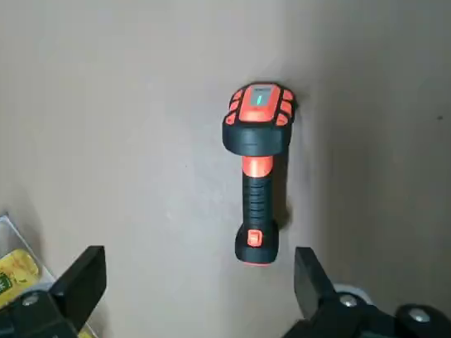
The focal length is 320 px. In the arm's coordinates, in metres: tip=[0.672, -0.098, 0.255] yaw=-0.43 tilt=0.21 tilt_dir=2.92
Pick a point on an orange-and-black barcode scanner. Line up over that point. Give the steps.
Orange-and-black barcode scanner: pixel (257, 167)
Where the gripper would land: (249, 166)
Offset right in the image ≈ 0.008 m
Offset up in the image ≈ -0.001 m
Image right, in the arm's axes = (cos(yaw), sin(yaw)) = (cos(-0.43), sin(-0.43)) = (0.909, -0.417)
Image up, in the arm's axes = (-sin(yaw), cos(yaw)) = (0.417, 0.909)
Move = offset right × image right + offset up × image up = 0.008 × (0.909, -0.417) + (-0.001) × (0.417, 0.909) = (0.007, -0.004) m
New position = tip + move = (0.672, -0.098) + (0.007, -0.004) = (0.679, -0.102) m
Length of the move = √(0.007² + (-0.004)²) = 0.008 m
Lined up already (within 0.02 m)? 0.008 < 0.02, so yes
